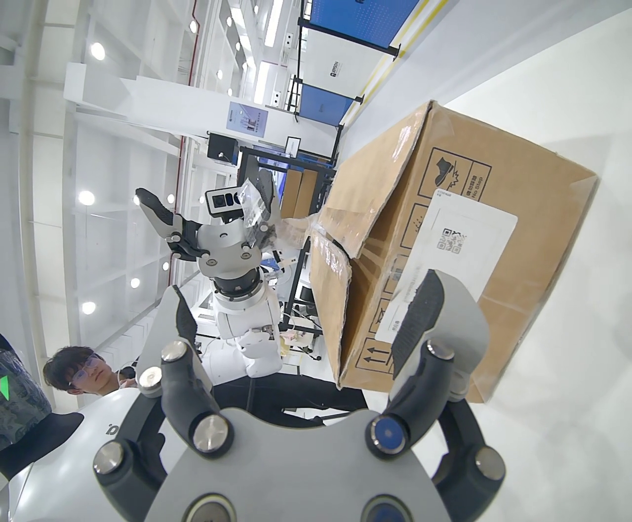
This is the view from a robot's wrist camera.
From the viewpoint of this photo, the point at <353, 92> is 377.2 cm away.
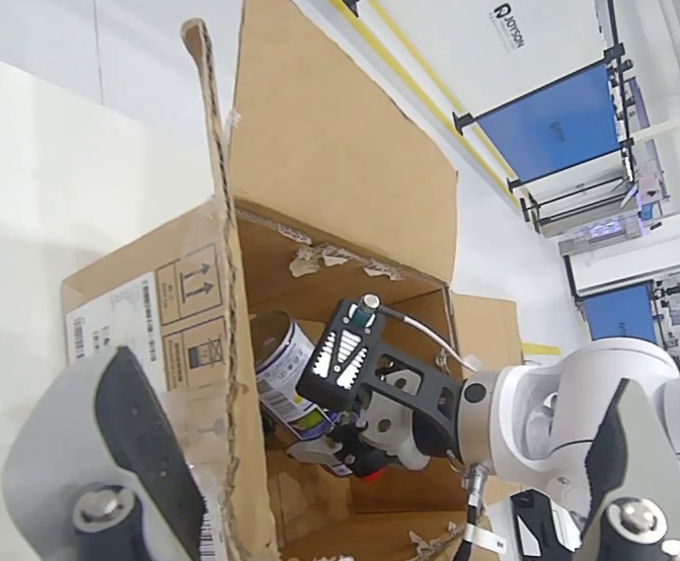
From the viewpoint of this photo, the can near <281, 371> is 35.0 cm away.
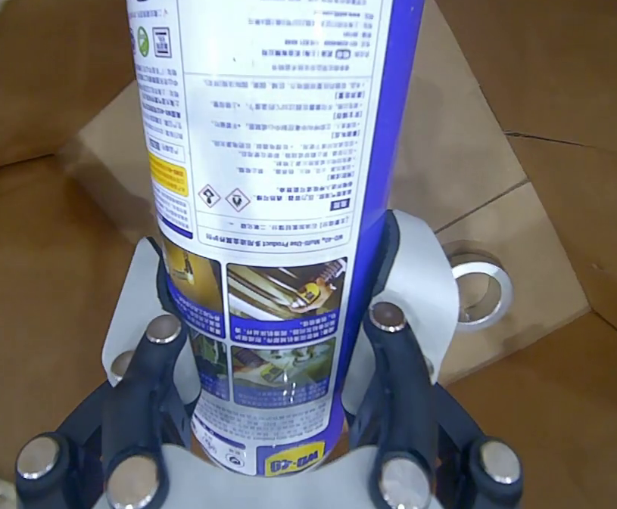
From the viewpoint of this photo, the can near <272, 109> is 6.2 cm away.
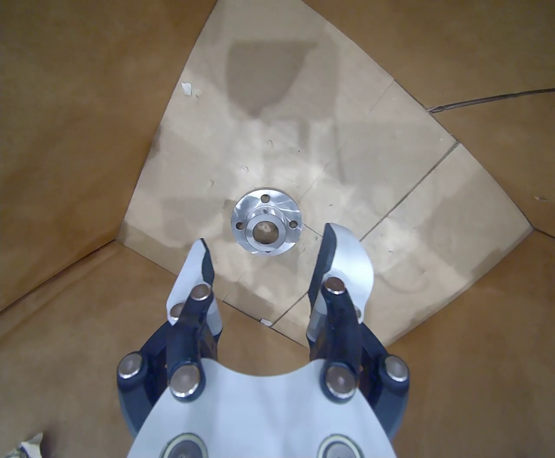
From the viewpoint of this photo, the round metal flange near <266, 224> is 17.2 cm away.
